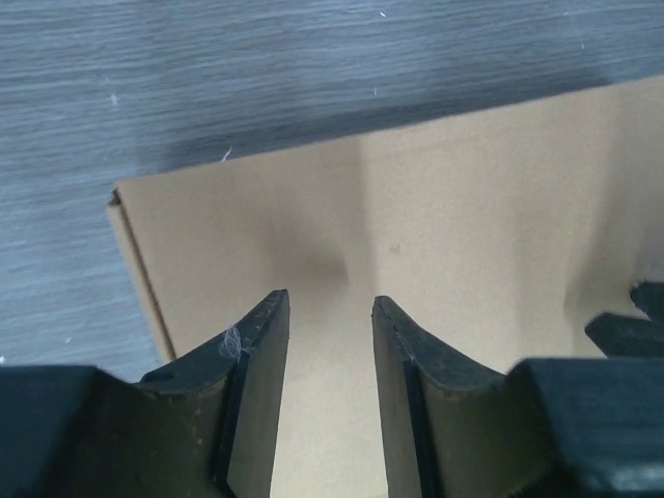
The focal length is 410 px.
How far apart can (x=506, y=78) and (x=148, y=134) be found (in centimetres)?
18.8

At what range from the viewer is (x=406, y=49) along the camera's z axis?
0.204m

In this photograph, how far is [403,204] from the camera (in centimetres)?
16.3

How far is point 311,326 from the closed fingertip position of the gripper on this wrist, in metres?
0.028

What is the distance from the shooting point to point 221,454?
0.067 metres

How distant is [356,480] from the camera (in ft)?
0.658

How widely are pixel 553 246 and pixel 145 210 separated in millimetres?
169

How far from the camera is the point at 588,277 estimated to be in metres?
0.186

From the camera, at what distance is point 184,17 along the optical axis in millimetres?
186

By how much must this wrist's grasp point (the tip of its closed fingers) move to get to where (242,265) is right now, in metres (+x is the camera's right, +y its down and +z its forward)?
(-0.033, -0.011, 0.011)

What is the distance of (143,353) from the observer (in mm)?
232

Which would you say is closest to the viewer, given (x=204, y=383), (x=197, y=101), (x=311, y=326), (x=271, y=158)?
(x=204, y=383)

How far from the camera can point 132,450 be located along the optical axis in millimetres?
44

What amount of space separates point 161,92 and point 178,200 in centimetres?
7.7

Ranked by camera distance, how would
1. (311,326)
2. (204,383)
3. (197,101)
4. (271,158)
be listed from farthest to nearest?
(197,101) → (311,326) → (271,158) → (204,383)

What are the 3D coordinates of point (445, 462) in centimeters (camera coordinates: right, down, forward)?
(1.7, 3.2, 6.0)

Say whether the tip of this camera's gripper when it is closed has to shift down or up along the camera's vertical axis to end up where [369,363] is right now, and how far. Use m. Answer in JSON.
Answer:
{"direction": "down", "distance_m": 0.033}

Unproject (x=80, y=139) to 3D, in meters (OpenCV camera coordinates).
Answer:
(-0.122, -0.054, 0.195)

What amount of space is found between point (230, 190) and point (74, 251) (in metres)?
0.116

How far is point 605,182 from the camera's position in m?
0.174

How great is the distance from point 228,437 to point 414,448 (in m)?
0.032

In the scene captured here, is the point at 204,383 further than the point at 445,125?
No

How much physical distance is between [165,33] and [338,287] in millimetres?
143

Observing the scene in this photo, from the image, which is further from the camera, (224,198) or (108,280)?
(108,280)

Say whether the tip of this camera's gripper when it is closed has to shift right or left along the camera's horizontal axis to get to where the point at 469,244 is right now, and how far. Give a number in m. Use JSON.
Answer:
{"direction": "right", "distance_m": 0.060}

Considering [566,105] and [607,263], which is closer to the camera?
[566,105]

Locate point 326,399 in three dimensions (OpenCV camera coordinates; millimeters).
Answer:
(-3, 67, 184)
